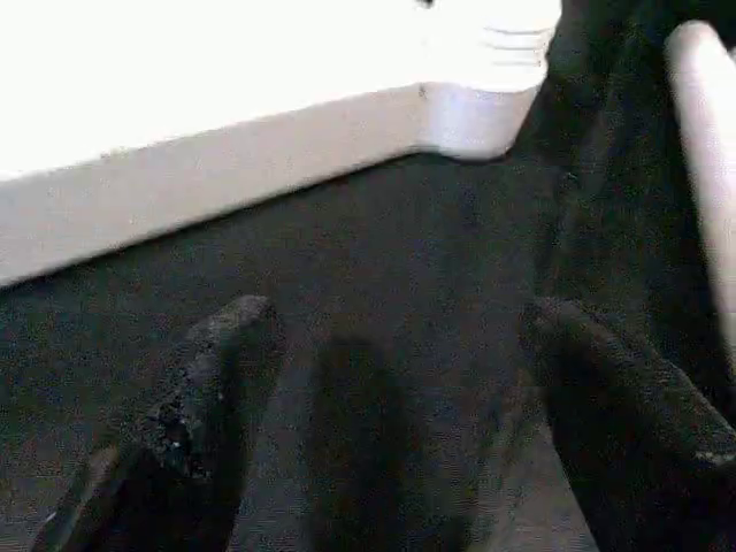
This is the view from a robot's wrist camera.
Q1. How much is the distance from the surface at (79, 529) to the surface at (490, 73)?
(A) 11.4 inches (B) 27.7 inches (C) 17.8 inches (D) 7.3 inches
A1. D

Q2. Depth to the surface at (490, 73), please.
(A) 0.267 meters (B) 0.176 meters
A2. B

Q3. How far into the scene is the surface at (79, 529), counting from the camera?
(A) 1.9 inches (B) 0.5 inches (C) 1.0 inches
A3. A

